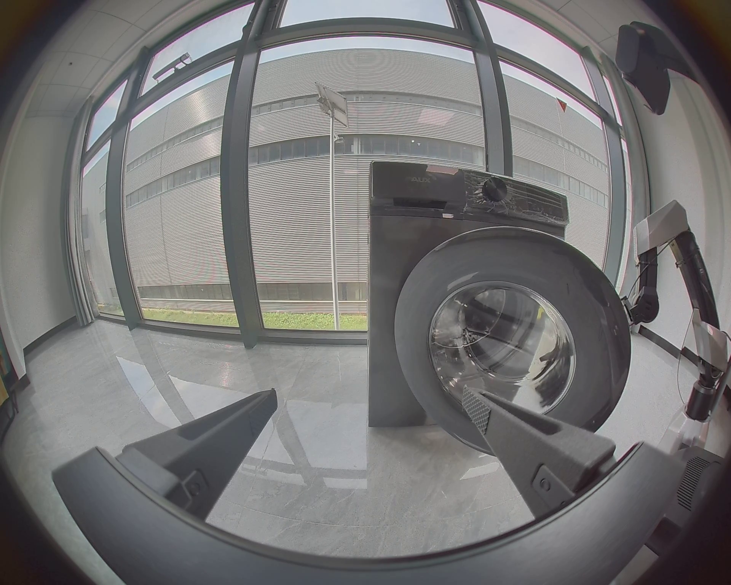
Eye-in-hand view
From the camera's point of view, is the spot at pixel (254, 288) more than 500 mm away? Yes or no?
Yes
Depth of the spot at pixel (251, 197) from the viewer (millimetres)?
990
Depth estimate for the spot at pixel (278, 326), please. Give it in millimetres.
1248
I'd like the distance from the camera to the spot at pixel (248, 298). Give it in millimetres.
1080
